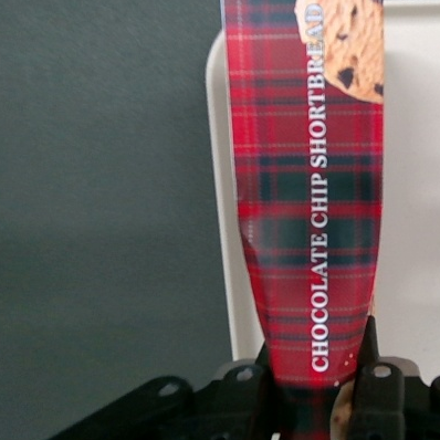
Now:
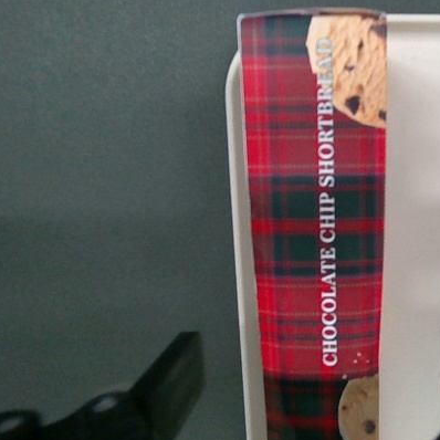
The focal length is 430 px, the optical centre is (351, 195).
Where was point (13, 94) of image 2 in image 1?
[4, 89]
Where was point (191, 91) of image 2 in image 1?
[174, 81]
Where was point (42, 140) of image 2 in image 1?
[33, 133]
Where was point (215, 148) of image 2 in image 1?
[199, 135]
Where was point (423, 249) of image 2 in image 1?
[403, 227]
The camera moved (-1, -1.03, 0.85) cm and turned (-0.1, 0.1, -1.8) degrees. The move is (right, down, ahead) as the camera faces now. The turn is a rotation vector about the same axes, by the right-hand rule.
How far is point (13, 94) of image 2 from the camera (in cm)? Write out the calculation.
Match in image 1: (4, 89)
Lens distortion: small
Corrected for the turn = (4, 89) rotated by (0.1, -0.1, 1.8) degrees = (6, 77)
Shift in y = 77 − 94 = -17 px
Pixels from centre = 77 − 195 = -118 px
Depth = (focal length × move down − pixels from centre × move ahead) ÷ shift = (430 × (-1.03) − (-118) × 0.85) ÷ (-17) = (-442.9 − (-100.3)) ÷ (-17) = -342.6 ÷ (-17) = 20.2 cm
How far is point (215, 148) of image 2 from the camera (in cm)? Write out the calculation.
Match in image 1: (199, 135)
Lens distortion: small
Corrected for the turn = (199, 135) rotated by (0.1, -0.1, 1.8) degrees = (200, 129)
Shift in y = 129 − 148 = -19 px
Pixels from centre = 129 − 195 = -66 px
Depth = (focal length × move down − pixels from centre × move ahead) ÷ shift = (430 × (-1.03) − (-66) × 0.85) ÷ (-19) = (-442.9 − (-56.1)) ÷ (-19) = -386.8 ÷ (-19) = 20.4 cm
